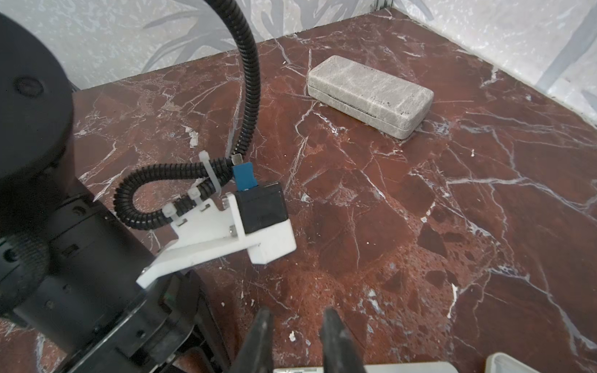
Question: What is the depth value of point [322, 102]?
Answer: 0.363 meters.

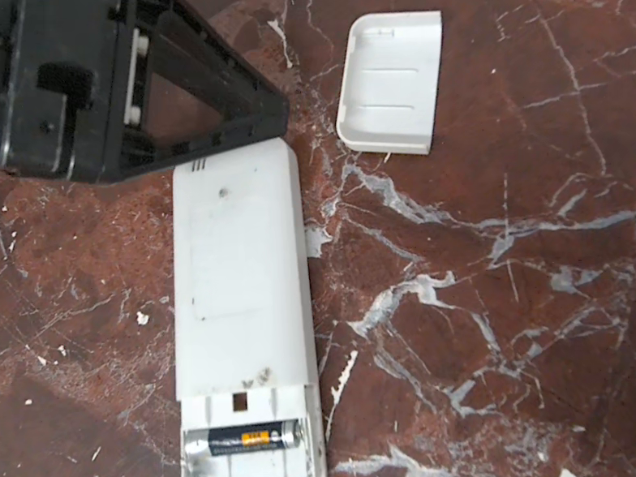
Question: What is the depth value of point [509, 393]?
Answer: 0.194 meters.

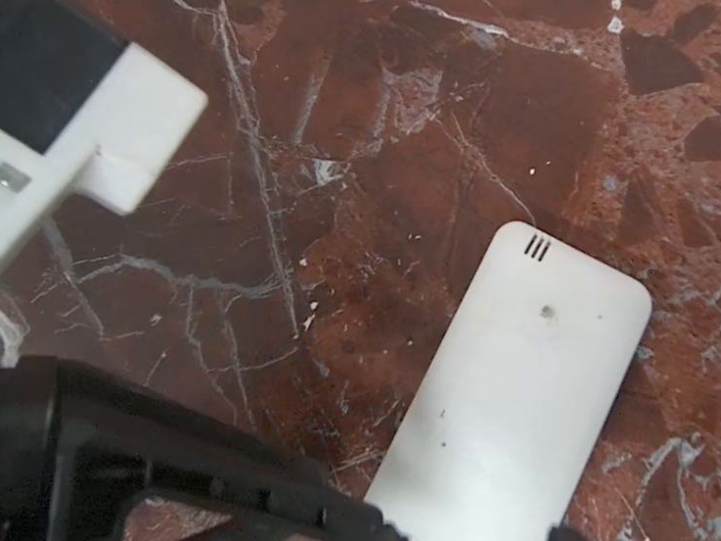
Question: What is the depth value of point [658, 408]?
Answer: 0.199 meters.

